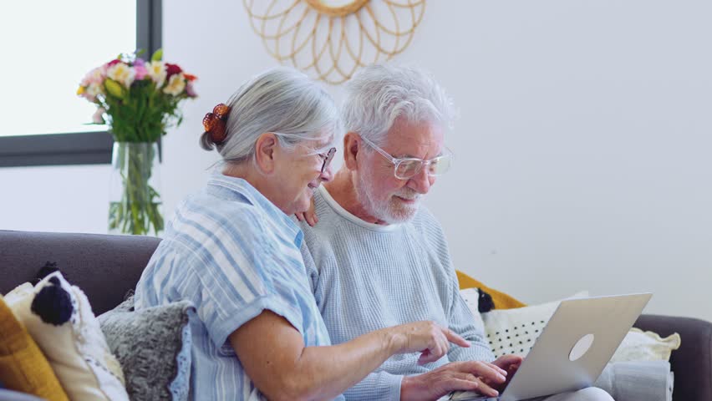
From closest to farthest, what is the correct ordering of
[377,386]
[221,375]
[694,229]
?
[221,375]
[377,386]
[694,229]

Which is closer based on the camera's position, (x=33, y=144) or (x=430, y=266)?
(x=430, y=266)

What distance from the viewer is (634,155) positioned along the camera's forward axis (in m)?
2.41

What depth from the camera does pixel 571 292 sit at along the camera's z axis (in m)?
2.51

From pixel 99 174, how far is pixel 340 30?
1.24 metres

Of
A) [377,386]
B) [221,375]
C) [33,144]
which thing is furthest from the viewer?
[33,144]

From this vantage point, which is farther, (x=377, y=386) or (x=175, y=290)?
(x=377, y=386)

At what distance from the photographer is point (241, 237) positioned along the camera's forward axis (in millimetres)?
1263

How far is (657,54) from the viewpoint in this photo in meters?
2.38

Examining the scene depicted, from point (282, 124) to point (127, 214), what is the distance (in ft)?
4.41

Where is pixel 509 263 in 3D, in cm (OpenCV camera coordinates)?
(50, 20, 259)

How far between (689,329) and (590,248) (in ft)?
1.55

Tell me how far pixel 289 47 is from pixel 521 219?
1075 mm

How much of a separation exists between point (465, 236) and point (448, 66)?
57 centimetres

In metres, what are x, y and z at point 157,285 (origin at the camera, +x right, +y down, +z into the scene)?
(-0.33, 0.14, 1.33)

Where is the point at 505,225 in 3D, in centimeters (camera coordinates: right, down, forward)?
(48, 8, 259)

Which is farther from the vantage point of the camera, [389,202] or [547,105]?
[547,105]

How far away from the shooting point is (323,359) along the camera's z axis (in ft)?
4.09

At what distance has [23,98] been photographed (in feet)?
11.9

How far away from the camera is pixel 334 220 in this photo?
180 cm

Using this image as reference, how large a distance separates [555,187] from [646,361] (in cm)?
71

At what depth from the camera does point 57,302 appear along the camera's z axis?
107cm

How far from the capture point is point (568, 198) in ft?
8.20
